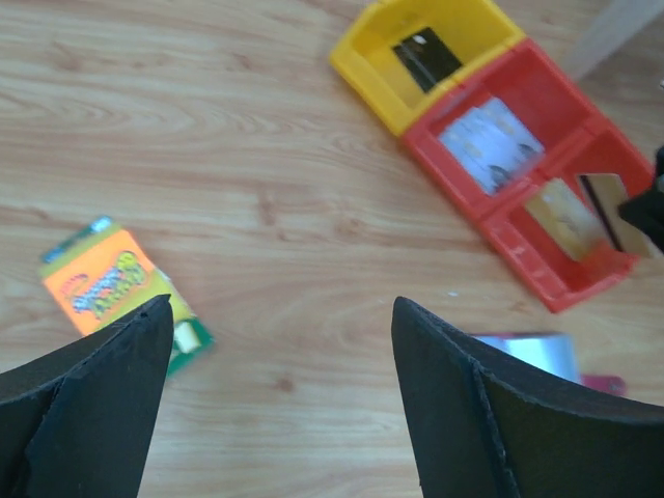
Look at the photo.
Prompt: What's the left-right separation from the fingertips to the held card at (611,213), in cm? Tell me briefly.
Response: Approximately 29.1 cm right.

Prompt: Is the orange-and-green small box at (110,291) less than 10 cm from where the fingers end? Return a boolean.
Response: false

Prompt: How far is the held card at (611,213) in front of your fingers, counting only the direction they point, in cm? Tell me briefly.
Response: The held card at (611,213): 19.8 cm.

